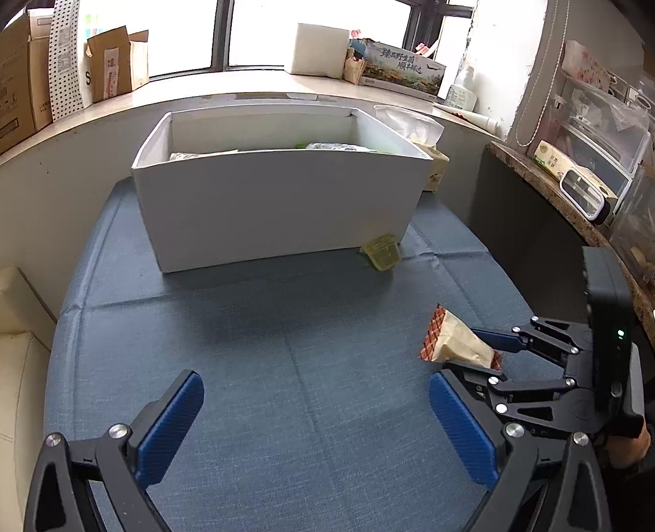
Estimate how far from the lens the white box located at (279, 216) is. A rough figure will do. Use a full sentence.
The distance from the camera to the white box located at (279, 216) is 25cm.
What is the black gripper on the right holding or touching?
A cream packet with red patterned ends
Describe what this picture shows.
Black grippers with blue pads work over a table covered in blue cloth, with a small cream packet and an open white box in front of a windowsill holding assorted boxes.
How far back from the lens is the desk located at (279, 341)? A rough figure will do. Use a full sentence.
Seen from the camera, the desk located at (279, 341) lies at a depth of 22cm.
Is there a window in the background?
Yes, there is a window in the background.
dist the white box located at (279, 216) to the spot at (275, 148)? A rough figure will do. Use a full sentence.
From the white box located at (279, 216) to the spot at (275, 148) it is 20cm.
